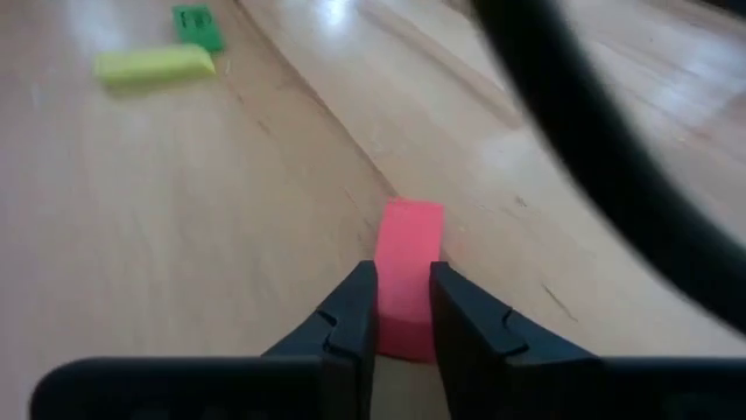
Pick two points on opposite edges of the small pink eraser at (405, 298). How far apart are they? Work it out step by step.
True span ≈ 4.8 cm
Endpoints: (402, 358), (411, 199)
Span in the image = √((411 - 402)² + (358 - 199)²) = 159 px
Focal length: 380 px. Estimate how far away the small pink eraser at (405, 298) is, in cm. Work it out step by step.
Distance from the camera = focal length × true span / span in the image = 380 × 4.8 / 159 = 11.5 cm
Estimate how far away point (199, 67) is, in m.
0.18
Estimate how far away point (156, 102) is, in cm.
16.5
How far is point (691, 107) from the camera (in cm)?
20.4
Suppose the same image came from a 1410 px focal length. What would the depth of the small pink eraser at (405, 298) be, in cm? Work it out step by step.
Distance from the camera = focal length × true span / span in the image = 1410 × 4.8 / 159 = 42.6 cm
